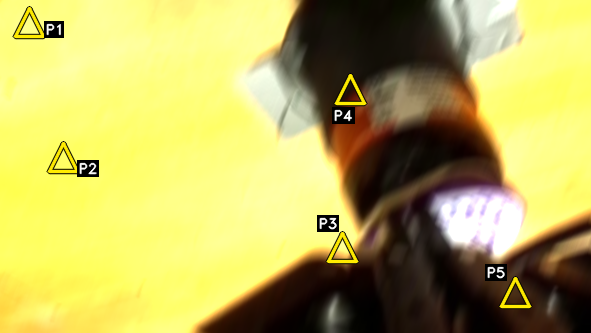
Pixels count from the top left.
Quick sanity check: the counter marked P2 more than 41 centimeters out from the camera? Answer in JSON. {"value": false}
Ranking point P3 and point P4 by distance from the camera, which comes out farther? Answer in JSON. {"value": "point P3"}
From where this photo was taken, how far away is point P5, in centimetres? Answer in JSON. {"value_cm": 10.2}
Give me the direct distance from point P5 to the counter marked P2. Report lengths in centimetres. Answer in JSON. {"value_cm": 29.6}
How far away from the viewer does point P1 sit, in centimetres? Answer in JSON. {"value_cm": 24.7}
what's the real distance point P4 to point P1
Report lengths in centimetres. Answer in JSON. {"value_cm": 16.6}
